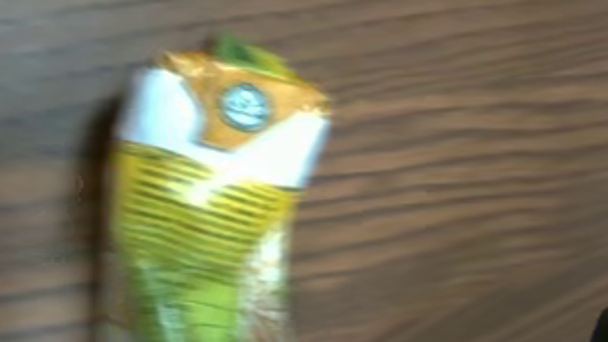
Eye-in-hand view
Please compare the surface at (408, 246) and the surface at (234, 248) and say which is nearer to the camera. The surface at (234, 248) is in front.
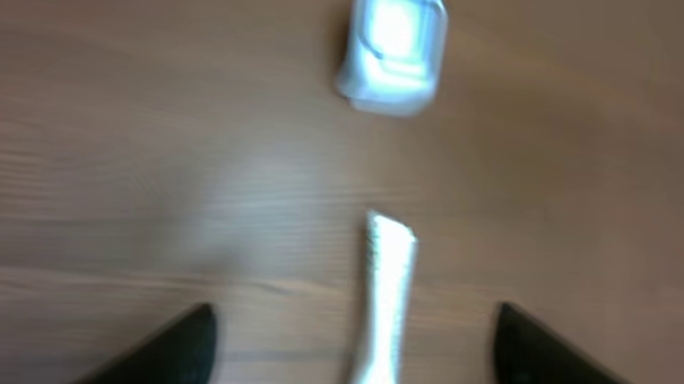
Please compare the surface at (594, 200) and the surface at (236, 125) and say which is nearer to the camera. The surface at (236, 125) is in front.
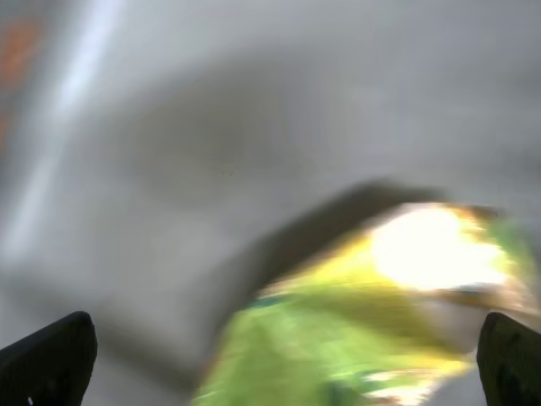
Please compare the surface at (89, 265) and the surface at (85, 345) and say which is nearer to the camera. The surface at (85, 345) is in front.
